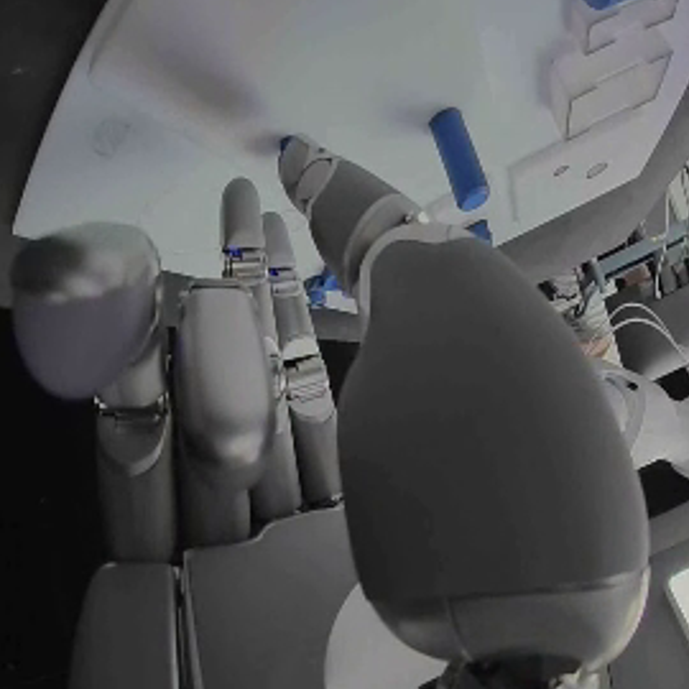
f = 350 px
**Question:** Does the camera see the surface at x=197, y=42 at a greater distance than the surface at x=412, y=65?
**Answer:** No

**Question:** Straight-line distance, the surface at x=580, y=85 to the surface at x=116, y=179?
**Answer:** About 23.4 centimeters

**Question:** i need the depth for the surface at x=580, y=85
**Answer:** About 12.6 centimeters

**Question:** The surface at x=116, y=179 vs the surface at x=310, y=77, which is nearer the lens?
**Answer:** The surface at x=310, y=77

